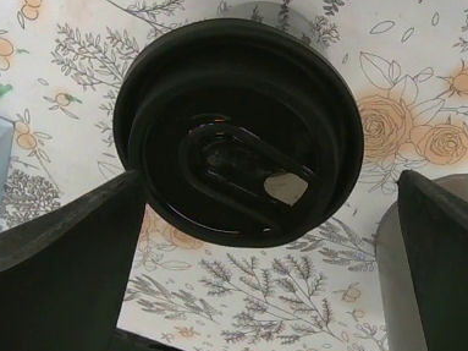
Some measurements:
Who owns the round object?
I can't tell from the photo who owns it.

Please find the distance between the point at (237, 133) and the gripper's fingertips. Use mm.
19

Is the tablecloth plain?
No, it's patterned.

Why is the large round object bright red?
It's black, not red.

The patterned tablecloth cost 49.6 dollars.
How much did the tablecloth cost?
The tablecloth cost 49.6 dollars.

